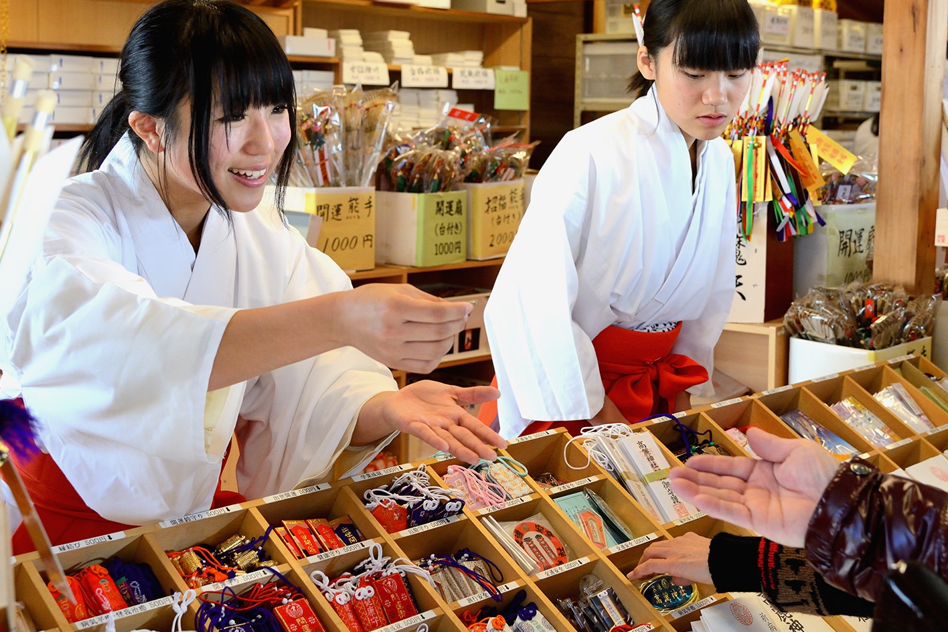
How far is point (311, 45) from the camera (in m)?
4.656
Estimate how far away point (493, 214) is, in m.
3.756
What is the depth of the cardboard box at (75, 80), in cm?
409.4
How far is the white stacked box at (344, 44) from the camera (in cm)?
496.5
